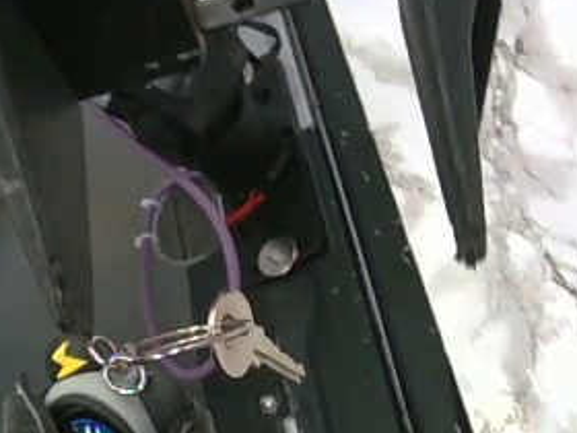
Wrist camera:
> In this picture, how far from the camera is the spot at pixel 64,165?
19.1 centimeters.
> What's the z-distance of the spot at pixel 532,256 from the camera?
45.1 centimeters.
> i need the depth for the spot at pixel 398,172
53.1 centimeters.
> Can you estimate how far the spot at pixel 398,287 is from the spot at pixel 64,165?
32.9 centimeters.
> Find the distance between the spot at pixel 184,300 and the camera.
58.2 centimeters.
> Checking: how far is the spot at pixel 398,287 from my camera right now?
49.3 centimeters.
